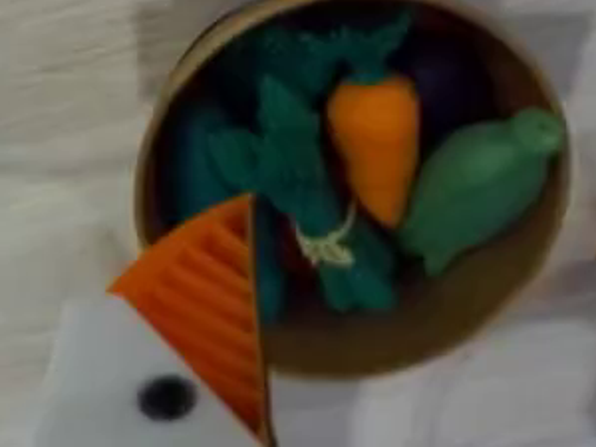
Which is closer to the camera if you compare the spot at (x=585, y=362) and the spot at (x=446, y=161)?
the spot at (x=446, y=161)

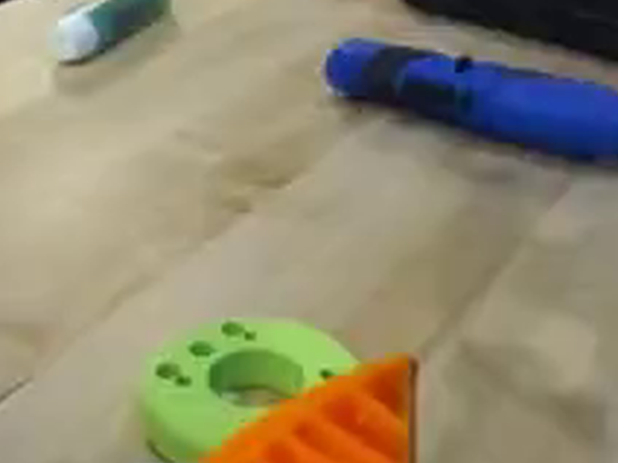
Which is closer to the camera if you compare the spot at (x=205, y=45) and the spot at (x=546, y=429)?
the spot at (x=546, y=429)

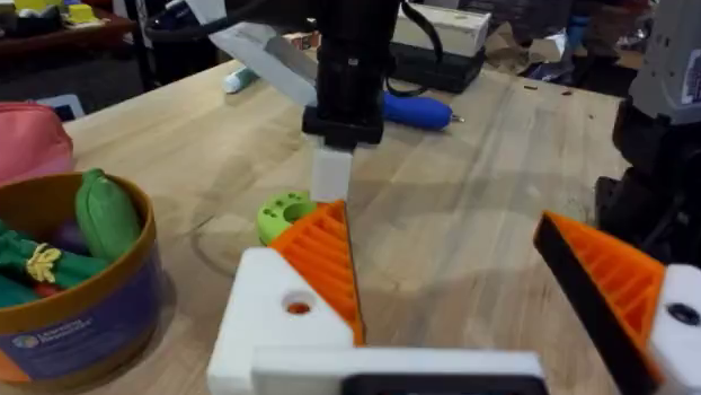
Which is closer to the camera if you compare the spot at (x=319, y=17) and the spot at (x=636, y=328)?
the spot at (x=636, y=328)

